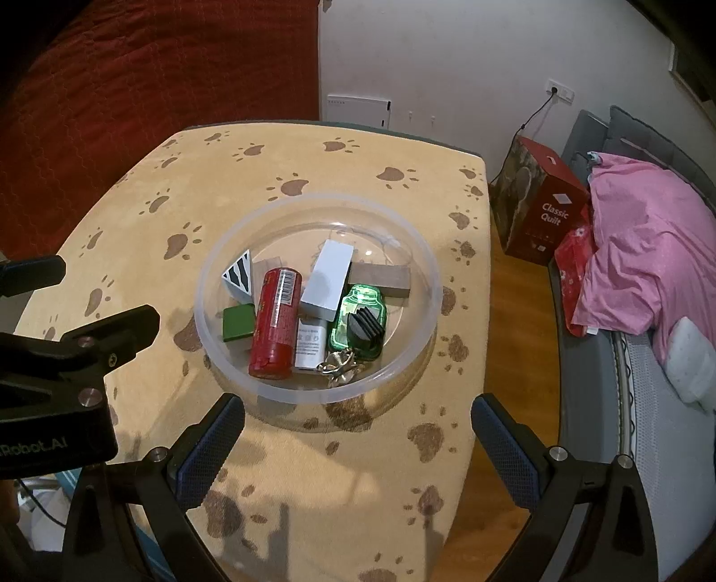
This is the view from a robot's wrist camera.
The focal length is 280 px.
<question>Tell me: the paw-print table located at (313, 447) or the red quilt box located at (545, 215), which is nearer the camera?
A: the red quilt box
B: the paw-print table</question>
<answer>B</answer>
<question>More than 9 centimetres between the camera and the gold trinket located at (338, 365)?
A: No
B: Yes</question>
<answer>B</answer>
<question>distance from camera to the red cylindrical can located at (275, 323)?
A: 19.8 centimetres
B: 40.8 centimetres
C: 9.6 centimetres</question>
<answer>A</answer>
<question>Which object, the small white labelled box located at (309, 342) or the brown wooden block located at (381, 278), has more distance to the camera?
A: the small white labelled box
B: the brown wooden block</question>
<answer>B</answer>
